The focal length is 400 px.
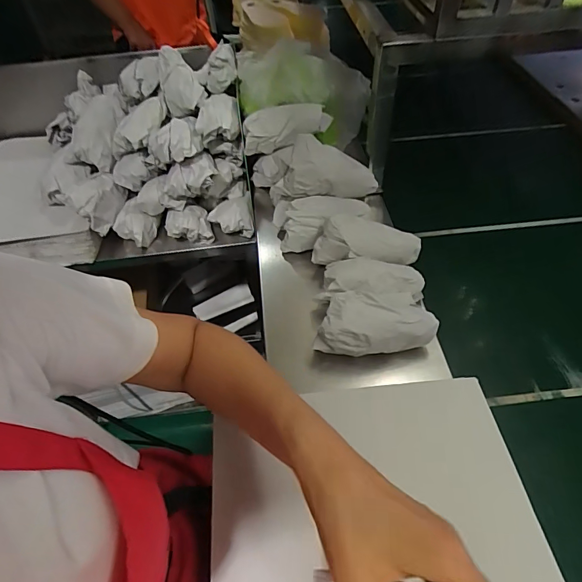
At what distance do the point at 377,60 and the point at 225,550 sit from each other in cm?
65.2

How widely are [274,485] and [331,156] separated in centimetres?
47.5

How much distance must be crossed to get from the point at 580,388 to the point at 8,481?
609 mm

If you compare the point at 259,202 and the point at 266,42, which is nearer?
the point at 259,202

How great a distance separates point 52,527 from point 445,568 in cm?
21.3

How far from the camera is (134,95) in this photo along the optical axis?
763mm

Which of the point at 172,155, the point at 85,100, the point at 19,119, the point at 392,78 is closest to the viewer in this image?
the point at 392,78

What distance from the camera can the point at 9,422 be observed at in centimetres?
21.8

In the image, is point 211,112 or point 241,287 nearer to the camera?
point 211,112

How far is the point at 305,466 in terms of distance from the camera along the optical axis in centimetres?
24.9

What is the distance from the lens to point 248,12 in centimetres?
105.6

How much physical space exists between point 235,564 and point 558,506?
35.0 centimetres

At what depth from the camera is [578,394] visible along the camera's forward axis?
520 millimetres

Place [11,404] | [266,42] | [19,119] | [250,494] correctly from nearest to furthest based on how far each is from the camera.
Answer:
[11,404] → [250,494] → [19,119] → [266,42]

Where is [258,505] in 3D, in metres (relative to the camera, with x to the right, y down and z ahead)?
(-0.030, 0.201, 0.377)

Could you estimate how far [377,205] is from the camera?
785 mm

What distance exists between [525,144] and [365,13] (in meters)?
0.473

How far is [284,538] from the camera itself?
0.360m

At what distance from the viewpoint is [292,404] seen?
29.7 cm

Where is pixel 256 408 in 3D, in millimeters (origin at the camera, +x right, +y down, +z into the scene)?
(-26, 88, 302)

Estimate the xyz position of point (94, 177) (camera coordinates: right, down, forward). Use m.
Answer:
(-0.363, -0.209, 0.742)

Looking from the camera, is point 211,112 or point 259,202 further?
point 259,202

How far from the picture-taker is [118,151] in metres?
0.724
